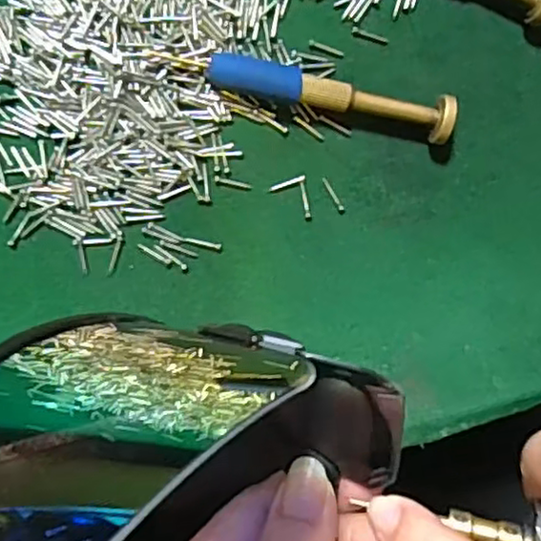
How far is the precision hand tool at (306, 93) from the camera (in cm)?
21.4
